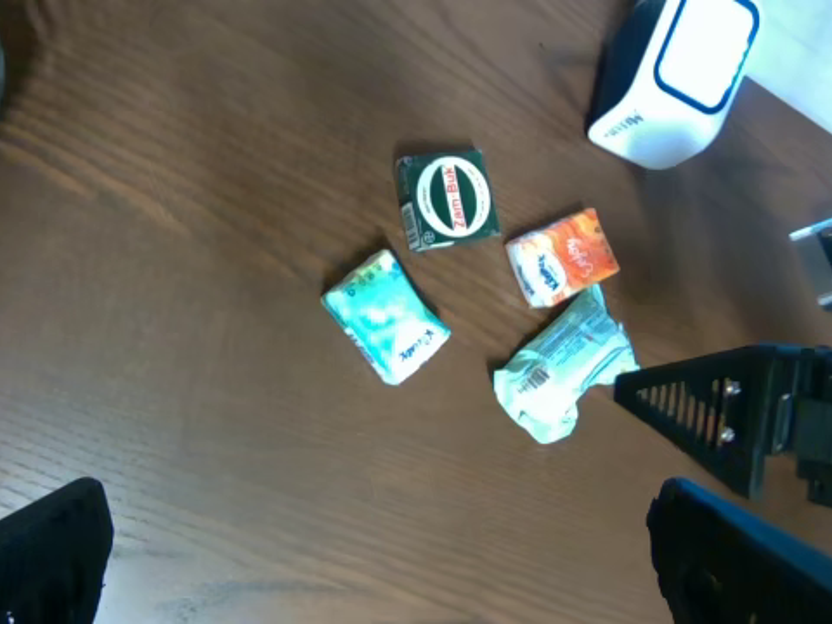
Question: After rotating the image a quarter turn to the right, would the teal packet at <380, 312> sit above or below the orange packet at <562, 257>?
A: below
B: above
Answer: B: above

Question: If the picture stays fixed, which way must the frame move to put the orange packet at <562, 257> in the centre, right or left?
A: left
B: right
Answer: B: right

